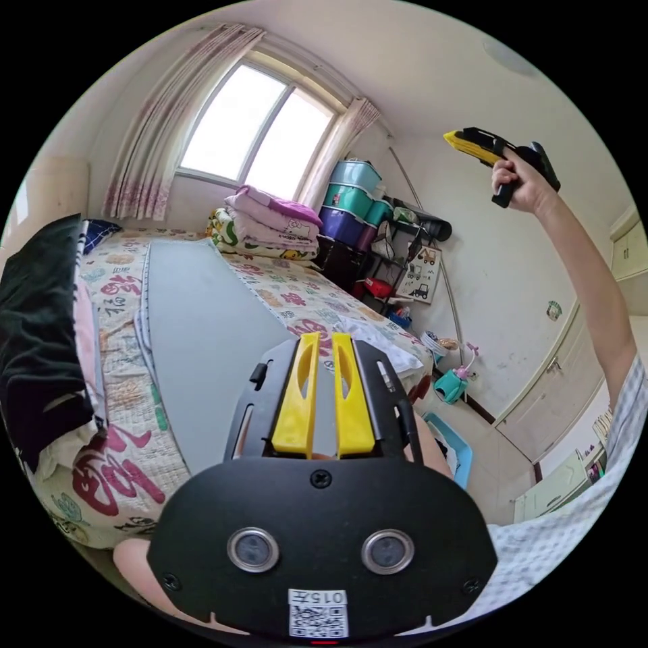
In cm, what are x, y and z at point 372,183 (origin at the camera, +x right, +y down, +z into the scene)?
(54.0, -165.8, 172.9)

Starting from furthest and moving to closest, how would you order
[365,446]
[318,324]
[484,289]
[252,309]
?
1. [484,289]
2. [318,324]
3. [252,309]
4. [365,446]

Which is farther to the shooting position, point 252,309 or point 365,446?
point 252,309

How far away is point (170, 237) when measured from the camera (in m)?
1.15

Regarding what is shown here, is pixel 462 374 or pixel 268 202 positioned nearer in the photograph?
pixel 268 202

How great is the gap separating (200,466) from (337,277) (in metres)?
2.10

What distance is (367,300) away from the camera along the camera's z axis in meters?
2.17

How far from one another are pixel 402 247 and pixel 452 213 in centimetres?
78.7

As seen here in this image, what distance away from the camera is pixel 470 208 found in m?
1.55

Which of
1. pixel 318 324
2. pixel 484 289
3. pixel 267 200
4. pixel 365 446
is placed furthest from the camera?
pixel 484 289

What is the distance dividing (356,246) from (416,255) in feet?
2.32

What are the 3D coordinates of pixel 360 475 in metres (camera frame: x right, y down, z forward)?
(0.010, 0.043, 0.046)

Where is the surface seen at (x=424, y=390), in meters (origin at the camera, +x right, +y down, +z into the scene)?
(0.651, 0.394, 1.112)

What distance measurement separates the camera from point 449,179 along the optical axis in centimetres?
161.4

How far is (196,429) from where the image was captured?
26.7 centimetres

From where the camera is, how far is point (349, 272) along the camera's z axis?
220.2 centimetres

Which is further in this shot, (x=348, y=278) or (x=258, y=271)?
(x=348, y=278)

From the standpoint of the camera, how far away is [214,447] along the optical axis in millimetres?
258

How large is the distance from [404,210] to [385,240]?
0.42 meters

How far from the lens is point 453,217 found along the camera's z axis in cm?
171.0

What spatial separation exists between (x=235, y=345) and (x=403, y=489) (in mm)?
541

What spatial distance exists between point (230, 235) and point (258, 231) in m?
0.20

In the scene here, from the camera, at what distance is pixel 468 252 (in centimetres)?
167.5
